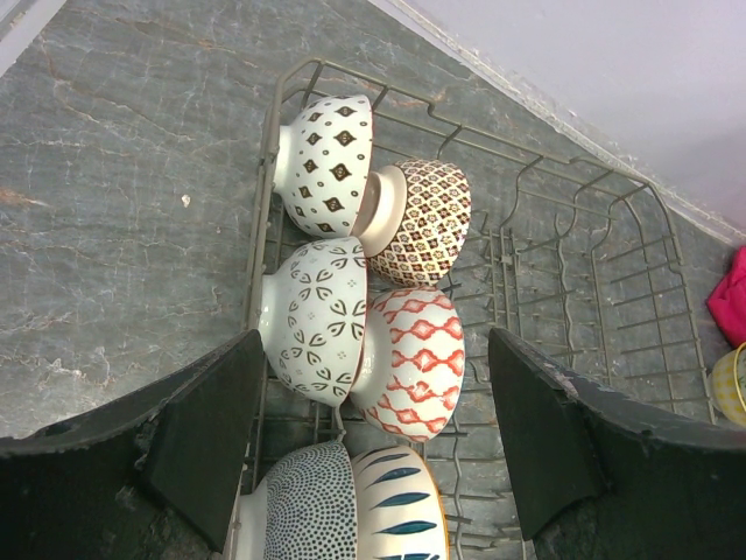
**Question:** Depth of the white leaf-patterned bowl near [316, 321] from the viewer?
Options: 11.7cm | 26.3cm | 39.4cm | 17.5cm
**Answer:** 26.3cm

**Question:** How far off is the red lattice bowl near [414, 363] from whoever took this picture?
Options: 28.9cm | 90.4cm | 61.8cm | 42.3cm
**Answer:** 28.9cm

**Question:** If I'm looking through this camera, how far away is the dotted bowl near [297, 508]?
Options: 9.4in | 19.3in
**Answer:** 9.4in

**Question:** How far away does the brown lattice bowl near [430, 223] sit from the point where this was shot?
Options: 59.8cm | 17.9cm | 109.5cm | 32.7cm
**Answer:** 32.7cm

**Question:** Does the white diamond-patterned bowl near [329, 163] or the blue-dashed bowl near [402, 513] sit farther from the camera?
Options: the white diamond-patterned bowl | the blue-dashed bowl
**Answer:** the white diamond-patterned bowl

